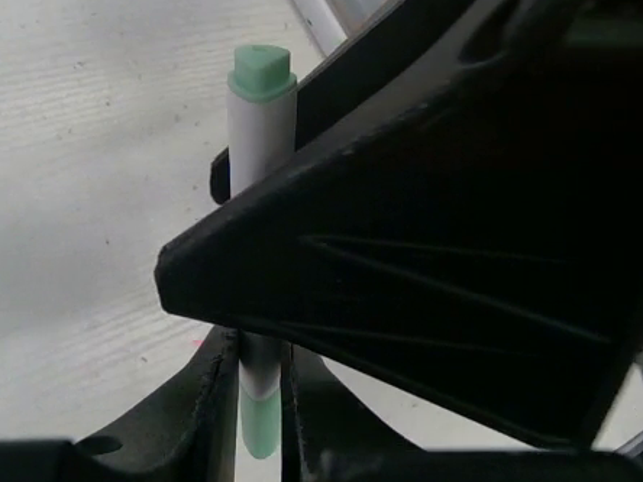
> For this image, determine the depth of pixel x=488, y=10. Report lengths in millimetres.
about 67 millimetres
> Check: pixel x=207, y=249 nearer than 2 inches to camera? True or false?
false
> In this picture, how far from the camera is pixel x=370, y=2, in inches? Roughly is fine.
about 10 inches
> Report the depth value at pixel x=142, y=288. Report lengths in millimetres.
about 242 millimetres
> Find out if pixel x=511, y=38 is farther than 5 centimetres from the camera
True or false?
true
